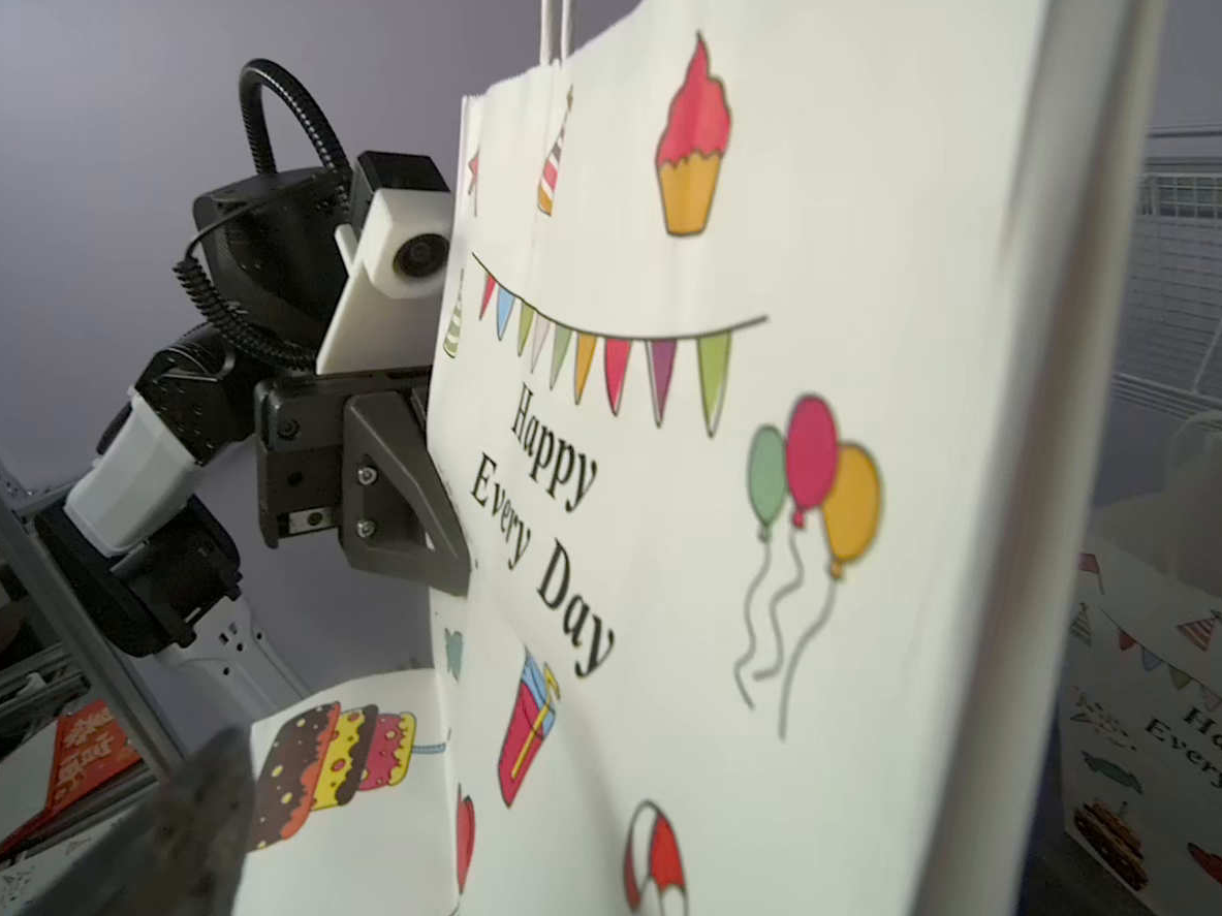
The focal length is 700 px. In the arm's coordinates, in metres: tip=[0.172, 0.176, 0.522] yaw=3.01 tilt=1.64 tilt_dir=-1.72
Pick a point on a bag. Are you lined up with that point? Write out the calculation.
Bag: pixel (787, 204)
Spot straight below the gripper: (601, 876)
Error right in the picture ~ 0.047 m
Error up in the picture ~ 0.012 m
Picture right, in the arm's axes = (cos(yaw), sin(yaw)) = (cos(3.01), sin(3.01)) = (-0.991, 0.131)
Picture up, in the arm's axes = (-sin(yaw), cos(yaw)) = (-0.131, -0.991)
Move = error right * picture right + error up * picture up = 0.047 * (-0.991, 0.131) + 0.012 * (-0.131, -0.991) = (-0.048, -0.006) m
Goal = tip + move = (0.172, 0.176) + (-0.048, -0.006) = (0.124, 0.170) m
Distance to move = sqrt((-0.048)**2 + (-0.006)**2) = 0.048 m
Lined up (within 0.02 m)? 0.048 >= 0.02, so no
